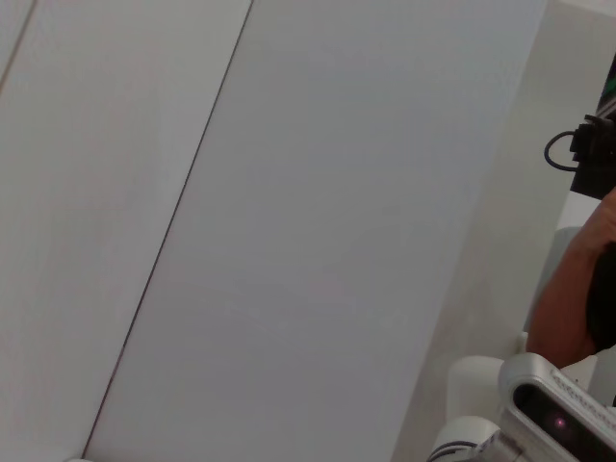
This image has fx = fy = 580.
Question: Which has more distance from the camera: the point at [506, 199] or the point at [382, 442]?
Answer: point at [506, 199]

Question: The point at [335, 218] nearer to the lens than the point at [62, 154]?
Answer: no

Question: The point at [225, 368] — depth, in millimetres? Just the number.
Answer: 763

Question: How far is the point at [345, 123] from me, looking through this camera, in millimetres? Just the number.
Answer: 776

